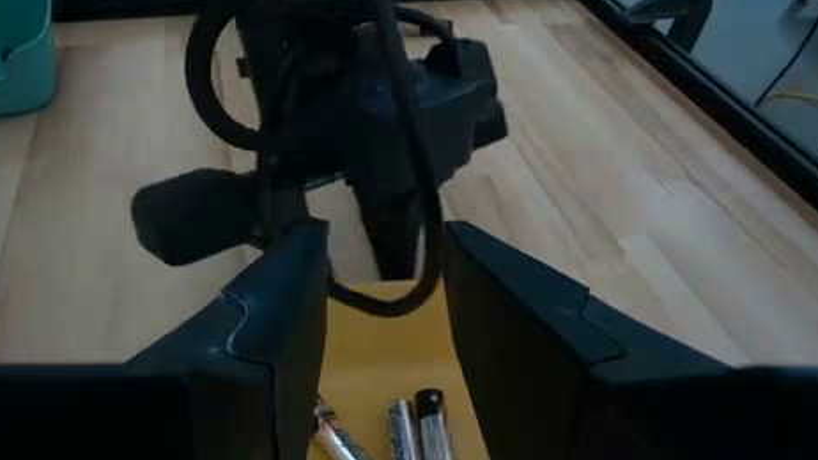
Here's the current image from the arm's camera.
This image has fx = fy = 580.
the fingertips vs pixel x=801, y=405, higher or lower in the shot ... higher
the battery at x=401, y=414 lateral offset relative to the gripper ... 0.023 m to the right
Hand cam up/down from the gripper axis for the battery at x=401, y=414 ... down
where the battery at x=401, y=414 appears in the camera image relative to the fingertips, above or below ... below
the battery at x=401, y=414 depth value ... 0.261 m
